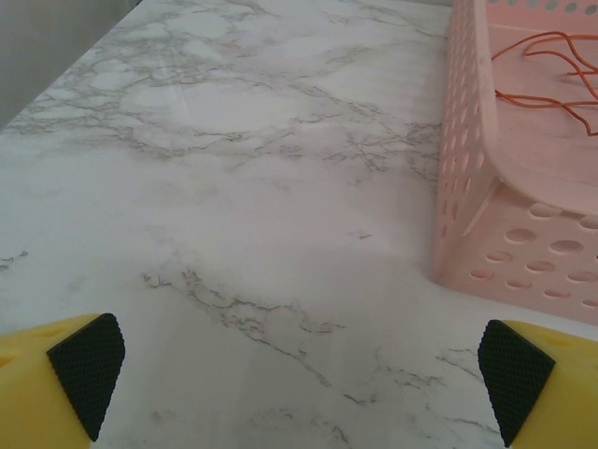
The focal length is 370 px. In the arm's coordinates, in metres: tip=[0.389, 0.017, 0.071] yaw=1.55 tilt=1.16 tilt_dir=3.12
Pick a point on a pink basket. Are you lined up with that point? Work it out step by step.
Pink basket: at (518, 220)
Going straight down, the gripper lands at: (299, 393)
Gap right in the image ≈ 0.067 m
Gap up in the image ≈ 0.036 m
Image right, in the arm's axes = (cos(yaw), sin(yaw)) = (cos(1.55), sin(1.55)) = (0.021, 1.000)
Image up, in the arm's axes = (-sin(yaw), cos(yaw)) = (-1.000, 0.021)
Move = gap right × image right + gap up × image up = 0.067 × (0.021, 1.000) + 0.036 × (-1.000, 0.021) = (-0.035, 0.068) m
Goal = tip + move = (0.389, 0.017) + (-0.035, 0.068) = (0.354, 0.085) m
Distance to move = √((-0.035)² + 0.068²) = 0.076 m
Lined up (within 0.02 m)? 0.076 ≥ 0.02, so no
